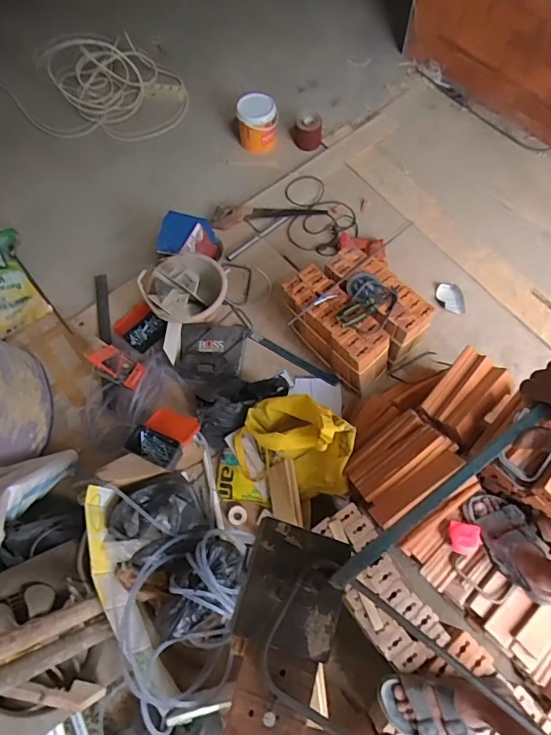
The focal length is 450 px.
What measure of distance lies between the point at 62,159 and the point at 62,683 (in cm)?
185.9

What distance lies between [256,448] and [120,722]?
0.748 metres

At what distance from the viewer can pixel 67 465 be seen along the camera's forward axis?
131.1 centimetres

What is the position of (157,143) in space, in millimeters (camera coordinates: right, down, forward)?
(-493, -934, 1891)

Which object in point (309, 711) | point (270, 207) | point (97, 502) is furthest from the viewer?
point (270, 207)

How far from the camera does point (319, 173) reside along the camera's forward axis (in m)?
1.810

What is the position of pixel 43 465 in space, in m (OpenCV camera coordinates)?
(-0.639, 0.269, 1.247)

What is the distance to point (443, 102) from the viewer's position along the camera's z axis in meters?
1.925

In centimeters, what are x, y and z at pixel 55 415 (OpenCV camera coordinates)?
(-69.1, 15.2, 141.9)

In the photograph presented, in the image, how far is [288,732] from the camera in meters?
0.339

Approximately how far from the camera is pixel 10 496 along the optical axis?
110.5 centimetres

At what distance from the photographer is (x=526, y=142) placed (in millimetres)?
1782

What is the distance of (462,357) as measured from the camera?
118.9 centimetres

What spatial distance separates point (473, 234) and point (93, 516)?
160.6cm

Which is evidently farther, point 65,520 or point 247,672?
point 65,520

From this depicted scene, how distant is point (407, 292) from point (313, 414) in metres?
0.443

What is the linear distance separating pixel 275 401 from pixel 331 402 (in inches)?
10.13

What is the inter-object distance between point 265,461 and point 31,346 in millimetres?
888

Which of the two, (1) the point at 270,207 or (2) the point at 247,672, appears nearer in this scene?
(2) the point at 247,672

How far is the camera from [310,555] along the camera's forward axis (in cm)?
37.6

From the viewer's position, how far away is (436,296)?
1.571 meters

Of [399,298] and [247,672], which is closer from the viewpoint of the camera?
[247,672]

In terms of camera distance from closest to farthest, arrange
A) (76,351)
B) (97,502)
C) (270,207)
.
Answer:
1. (97,502)
2. (76,351)
3. (270,207)
